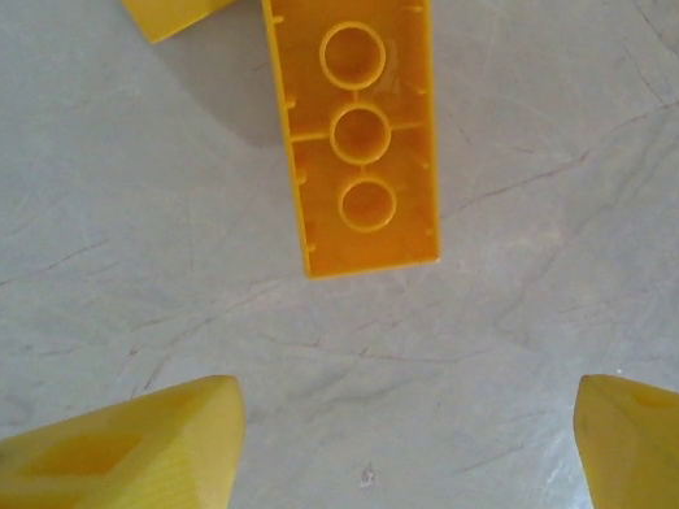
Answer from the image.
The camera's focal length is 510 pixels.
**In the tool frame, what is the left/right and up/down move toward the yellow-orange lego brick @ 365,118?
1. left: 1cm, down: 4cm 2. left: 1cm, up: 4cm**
2

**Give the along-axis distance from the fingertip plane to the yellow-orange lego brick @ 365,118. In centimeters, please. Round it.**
4cm

